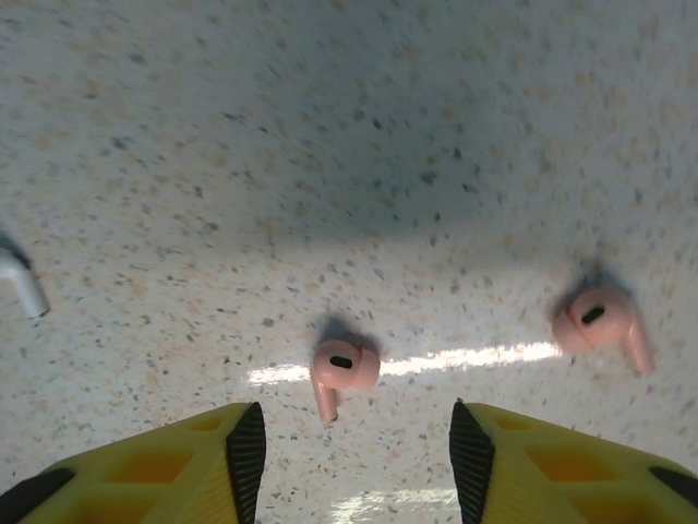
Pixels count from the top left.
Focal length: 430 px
I want to know how far the surface at (315, 311) is from the camera. Use centimetres. Answer in a sentence. The surface at (315, 311) sits about 14.1 centimeters away.
What's the depth to the pink earbud located at (344, 369) in centimetres? Tell me briefly. Maybe 13.1 centimeters.
Distance of the speckled table located at (327, 131) from the lens in centimetres? Answer in a sentence. It's roughly 12.3 centimeters from the lens.
how far is it the speckled table located at (327, 131) to the pink earbud located at (344, 369)
Use centimetres. Answer in a sentence. The distance is about 7.1 centimeters.
